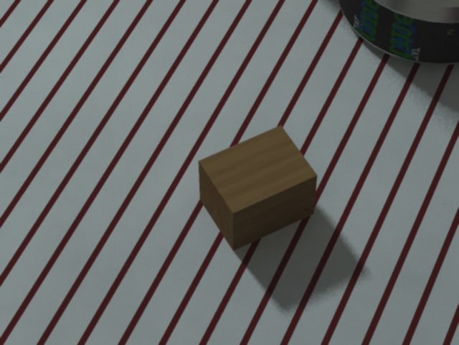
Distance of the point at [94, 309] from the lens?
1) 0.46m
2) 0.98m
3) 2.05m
1) 0.46m
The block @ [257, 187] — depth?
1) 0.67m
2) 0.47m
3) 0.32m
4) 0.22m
2) 0.47m
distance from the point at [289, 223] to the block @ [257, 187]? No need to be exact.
0.03m
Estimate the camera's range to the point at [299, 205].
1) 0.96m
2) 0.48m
2) 0.48m
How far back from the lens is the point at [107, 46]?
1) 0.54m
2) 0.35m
1) 0.54m
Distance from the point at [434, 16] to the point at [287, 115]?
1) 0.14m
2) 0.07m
2) 0.07m
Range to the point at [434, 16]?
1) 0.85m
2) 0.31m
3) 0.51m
3) 0.51m
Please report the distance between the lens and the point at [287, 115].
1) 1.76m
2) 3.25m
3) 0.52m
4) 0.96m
3) 0.52m
